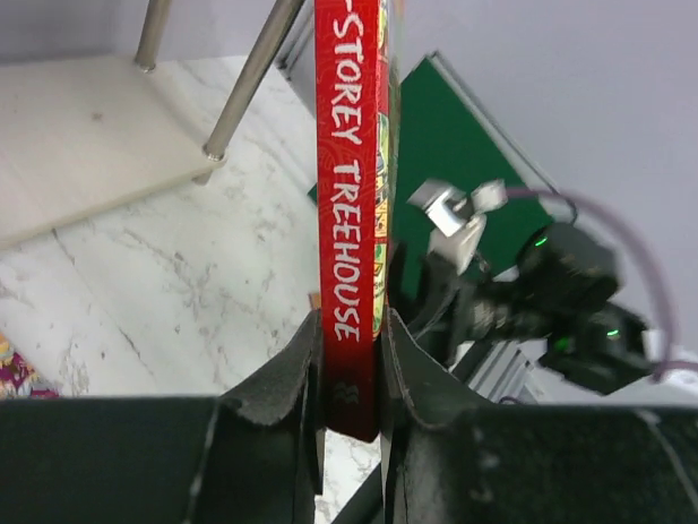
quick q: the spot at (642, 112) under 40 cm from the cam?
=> no
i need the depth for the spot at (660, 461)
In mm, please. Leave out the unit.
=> 31
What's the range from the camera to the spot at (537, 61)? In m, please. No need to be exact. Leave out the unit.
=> 0.65
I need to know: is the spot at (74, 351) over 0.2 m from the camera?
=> yes
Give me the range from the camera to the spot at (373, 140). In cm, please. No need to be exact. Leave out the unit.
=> 10
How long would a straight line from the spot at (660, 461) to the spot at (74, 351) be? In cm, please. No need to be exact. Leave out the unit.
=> 55
